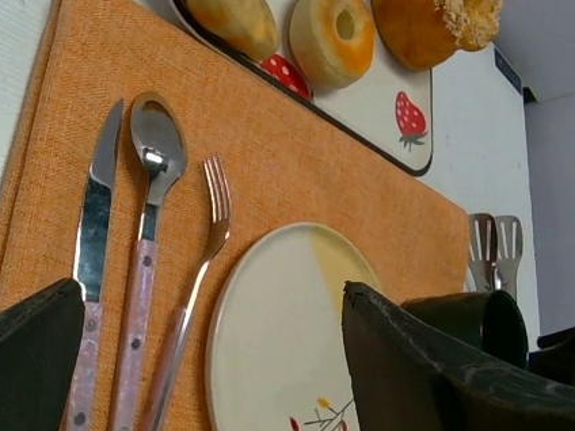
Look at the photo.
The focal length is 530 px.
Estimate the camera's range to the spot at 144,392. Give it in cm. 28.3 centimetres
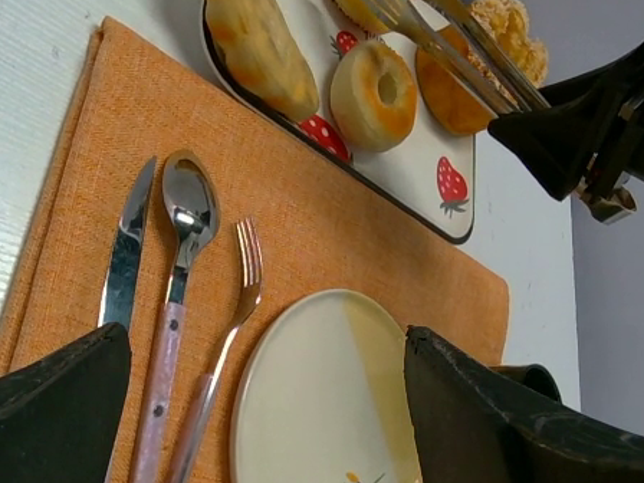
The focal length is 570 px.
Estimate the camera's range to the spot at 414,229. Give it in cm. 49.8 centimetres
